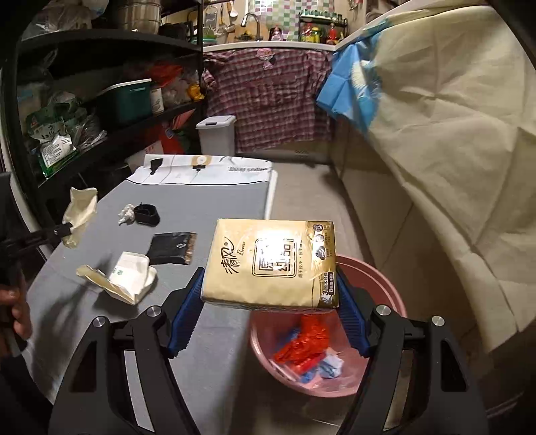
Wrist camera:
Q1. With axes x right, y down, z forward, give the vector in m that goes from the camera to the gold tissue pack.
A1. (0.002, 0.024, 0.105)

